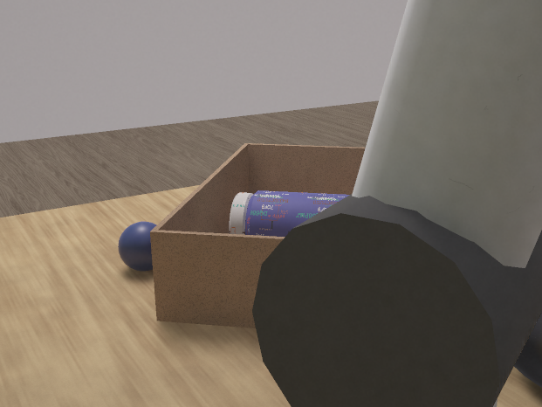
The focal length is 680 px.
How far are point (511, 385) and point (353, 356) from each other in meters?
0.25

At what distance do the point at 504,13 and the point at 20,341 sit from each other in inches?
17.26

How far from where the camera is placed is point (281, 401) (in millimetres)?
434

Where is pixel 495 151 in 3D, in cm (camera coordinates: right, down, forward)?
(7.1, -1.6, 21.3)

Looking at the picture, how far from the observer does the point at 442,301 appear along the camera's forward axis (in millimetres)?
216

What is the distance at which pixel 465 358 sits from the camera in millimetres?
217

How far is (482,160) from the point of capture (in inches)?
8.46

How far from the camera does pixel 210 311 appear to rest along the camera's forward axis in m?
0.53

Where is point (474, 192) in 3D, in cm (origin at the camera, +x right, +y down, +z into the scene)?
(6.6, -0.4, 22.0)

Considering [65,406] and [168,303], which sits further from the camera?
[168,303]

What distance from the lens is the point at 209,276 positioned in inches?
20.52

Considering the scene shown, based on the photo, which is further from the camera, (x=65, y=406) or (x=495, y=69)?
(x=65, y=406)

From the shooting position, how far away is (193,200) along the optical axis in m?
0.60

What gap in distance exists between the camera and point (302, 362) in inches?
10.03

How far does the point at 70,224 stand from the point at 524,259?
607mm

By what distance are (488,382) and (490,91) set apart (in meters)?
0.09

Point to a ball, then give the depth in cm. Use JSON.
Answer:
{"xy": [137, 246], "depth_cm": 61.1}

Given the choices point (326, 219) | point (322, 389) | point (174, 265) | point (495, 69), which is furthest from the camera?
point (174, 265)
